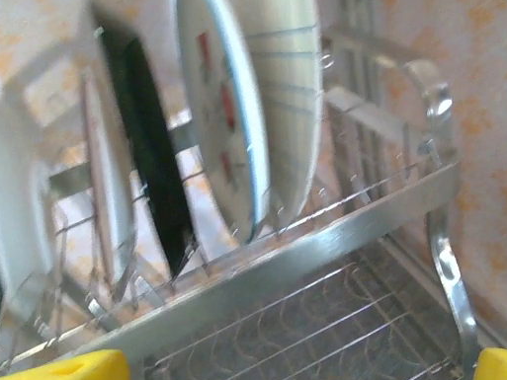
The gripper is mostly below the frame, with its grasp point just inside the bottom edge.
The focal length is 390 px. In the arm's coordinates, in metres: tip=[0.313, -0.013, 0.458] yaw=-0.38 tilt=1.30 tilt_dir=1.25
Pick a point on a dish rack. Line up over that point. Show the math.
Dish rack: at (306, 248)
Going straight down, the gripper lands: below the picture
Error right in the picture: about -0.017 m
Error up in the picture: about 0.126 m
Picture right, in the arm's axes = (cos(yaw), sin(yaw)) = (cos(-0.38), sin(-0.38)) = (0.929, -0.371)
Picture up, in the arm's axes = (-sin(yaw), cos(yaw)) = (0.371, 0.929)
Move = error right * picture right + error up * picture up = -0.017 * (0.929, -0.371) + 0.126 * (0.371, 0.929) = (0.031, 0.123) m
Target = tip + move = (0.313, -0.013) + (0.031, 0.123) = (0.344, 0.110) m
Distance to move = sqrt(0.031^2 + 0.123^2) = 0.127 m
Lined up to begin with (within 0.02 m)? 0.127 >= 0.02, so no
